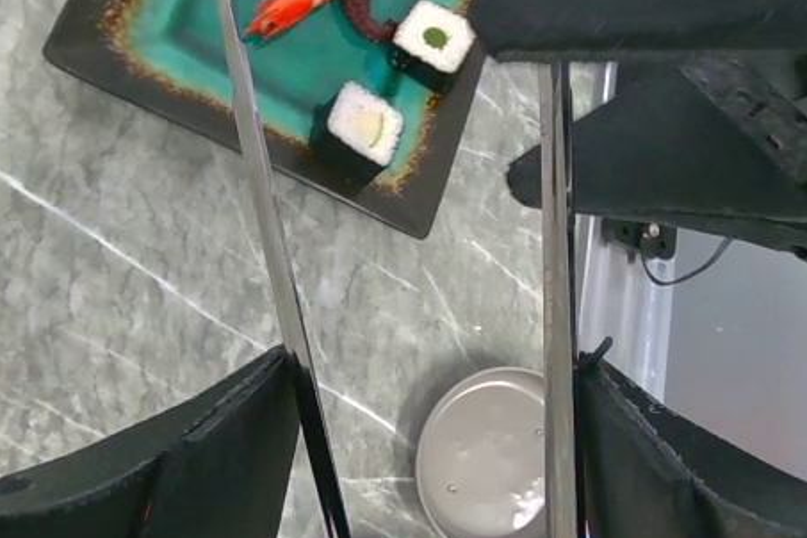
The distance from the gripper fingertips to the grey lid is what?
28.7 centimeters
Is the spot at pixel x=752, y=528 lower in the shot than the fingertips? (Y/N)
Y
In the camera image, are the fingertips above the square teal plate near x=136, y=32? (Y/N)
N
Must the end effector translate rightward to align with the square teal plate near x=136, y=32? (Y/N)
N
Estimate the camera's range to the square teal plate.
33.2 centimeters
